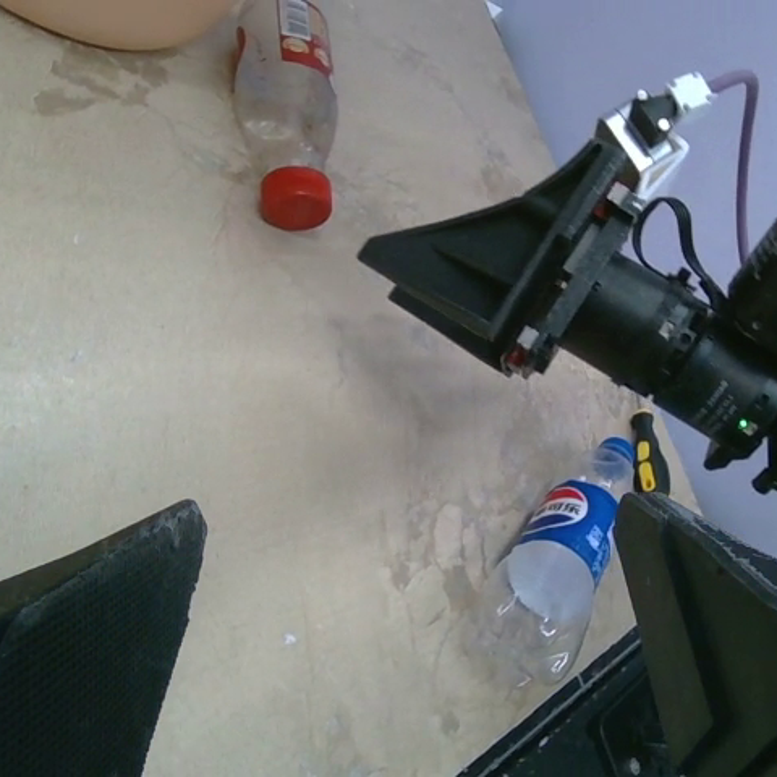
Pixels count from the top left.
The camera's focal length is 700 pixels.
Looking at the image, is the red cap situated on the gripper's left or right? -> Left
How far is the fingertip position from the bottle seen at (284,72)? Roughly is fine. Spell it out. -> Three hundred forty-four millimetres
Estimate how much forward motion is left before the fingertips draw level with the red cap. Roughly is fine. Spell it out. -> Two hundred sixty-one millimetres
